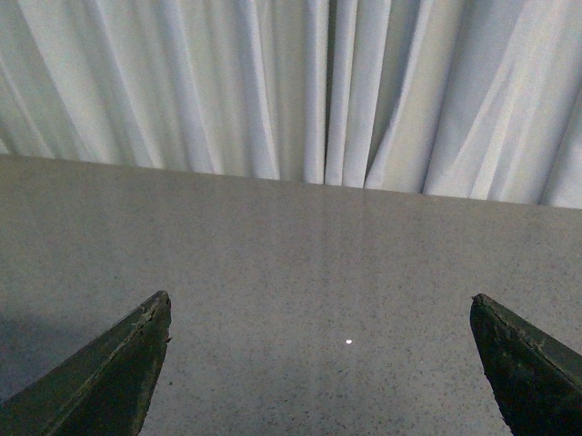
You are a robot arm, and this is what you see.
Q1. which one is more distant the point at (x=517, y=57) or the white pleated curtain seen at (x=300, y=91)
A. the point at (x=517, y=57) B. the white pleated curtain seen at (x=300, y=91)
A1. B

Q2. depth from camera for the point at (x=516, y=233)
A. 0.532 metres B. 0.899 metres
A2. A

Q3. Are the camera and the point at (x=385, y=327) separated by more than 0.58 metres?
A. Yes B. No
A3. B

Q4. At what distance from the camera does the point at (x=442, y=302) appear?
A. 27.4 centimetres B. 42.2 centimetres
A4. B

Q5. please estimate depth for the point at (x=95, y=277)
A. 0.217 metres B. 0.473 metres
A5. B

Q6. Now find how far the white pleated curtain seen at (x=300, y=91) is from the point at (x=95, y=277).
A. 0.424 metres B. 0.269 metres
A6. A

